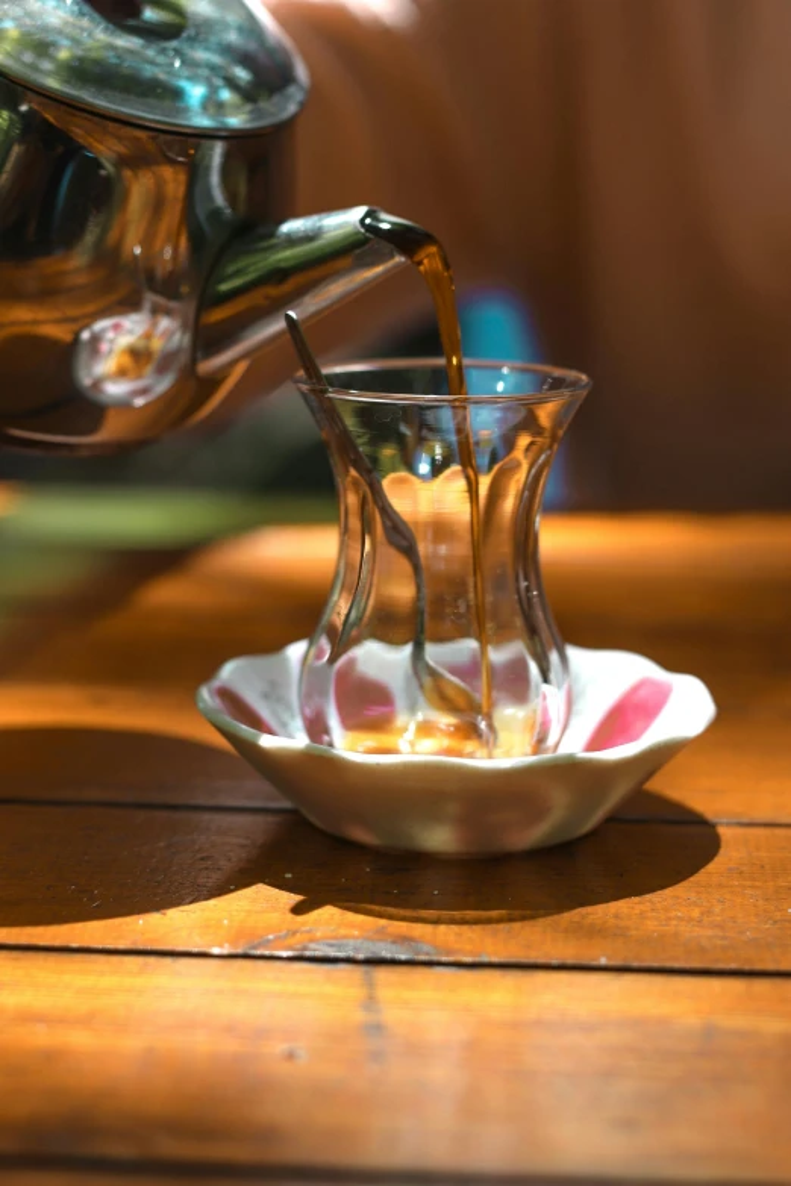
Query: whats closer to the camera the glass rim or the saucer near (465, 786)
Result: the saucer
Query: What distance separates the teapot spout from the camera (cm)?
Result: 49.8 cm
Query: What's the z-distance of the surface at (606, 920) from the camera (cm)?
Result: 43.7 cm
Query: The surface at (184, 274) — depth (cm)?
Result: 49.6 cm
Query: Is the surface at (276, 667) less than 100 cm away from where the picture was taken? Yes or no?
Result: yes
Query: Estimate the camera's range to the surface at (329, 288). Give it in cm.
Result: 50.1 cm
